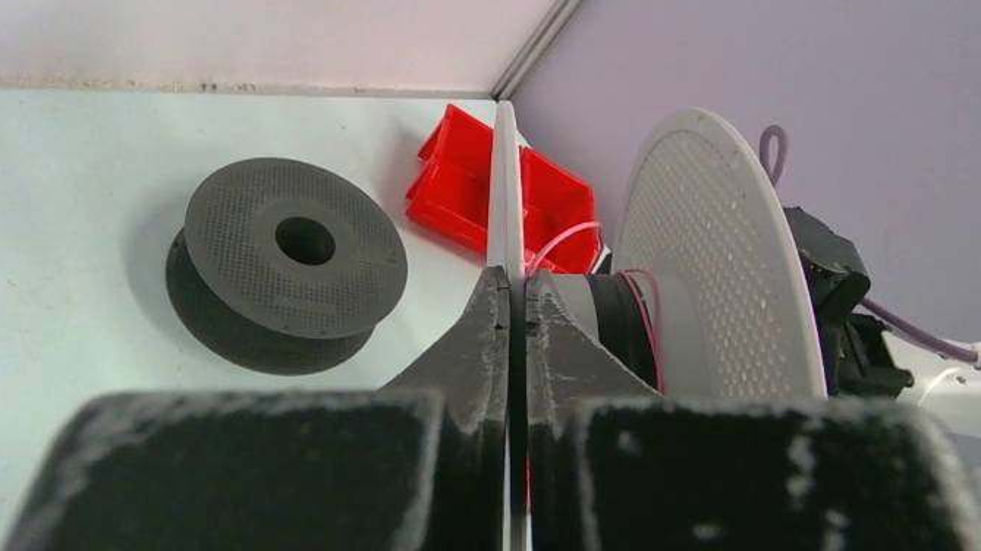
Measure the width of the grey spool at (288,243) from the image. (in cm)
18.1 cm.
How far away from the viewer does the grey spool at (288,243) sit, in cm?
57.2 cm.
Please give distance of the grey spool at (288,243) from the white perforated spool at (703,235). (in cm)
48.0 cm.
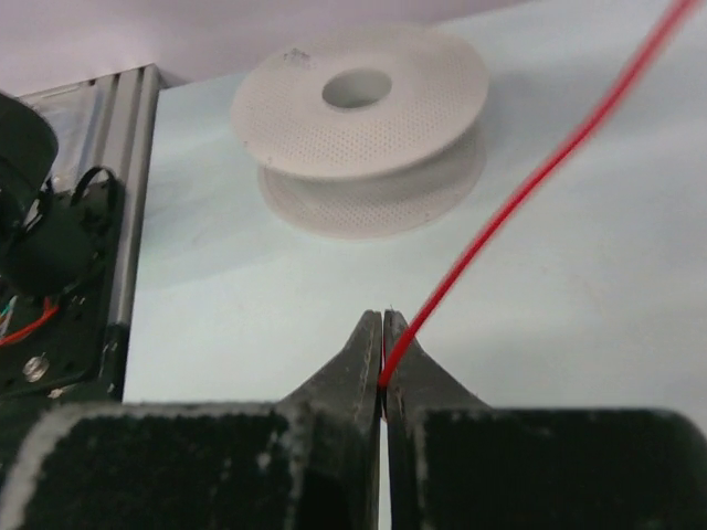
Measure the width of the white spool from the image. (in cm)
16.4 cm.
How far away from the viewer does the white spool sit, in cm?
31.0 cm.
